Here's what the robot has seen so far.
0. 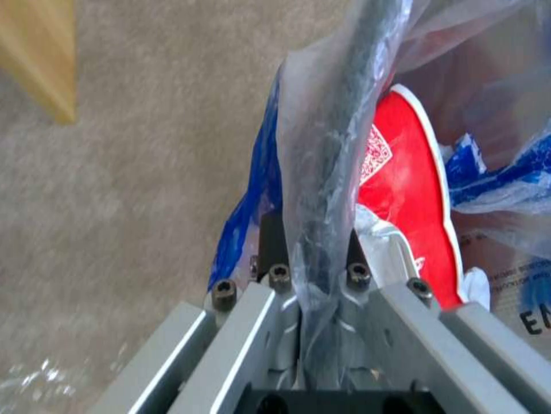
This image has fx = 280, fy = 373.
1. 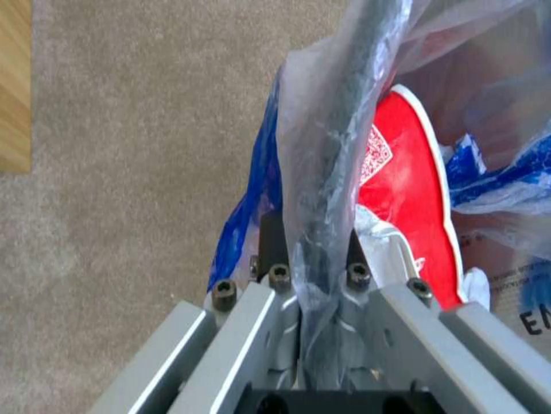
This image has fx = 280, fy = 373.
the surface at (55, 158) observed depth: 43cm
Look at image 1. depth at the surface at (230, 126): 49cm
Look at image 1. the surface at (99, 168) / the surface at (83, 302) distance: 15cm
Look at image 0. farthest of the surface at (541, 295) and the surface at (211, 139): the surface at (211, 139)
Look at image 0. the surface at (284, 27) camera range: 54cm
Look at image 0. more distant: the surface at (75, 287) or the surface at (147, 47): the surface at (147, 47)
